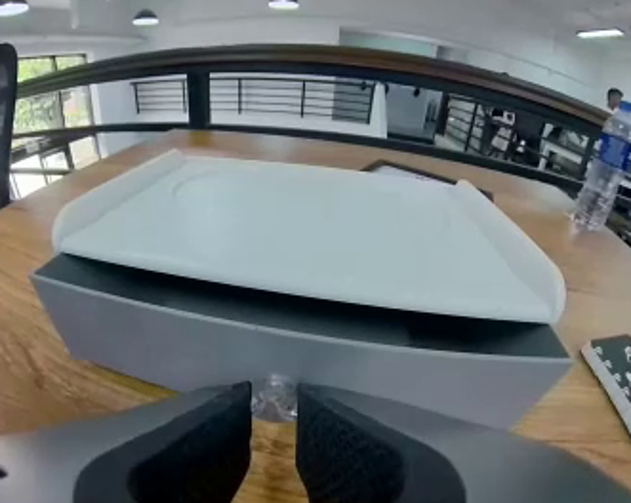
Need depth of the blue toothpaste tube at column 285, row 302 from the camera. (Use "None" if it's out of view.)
None
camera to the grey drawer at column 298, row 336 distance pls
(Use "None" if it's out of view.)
~11cm.
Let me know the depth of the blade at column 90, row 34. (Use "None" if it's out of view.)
None
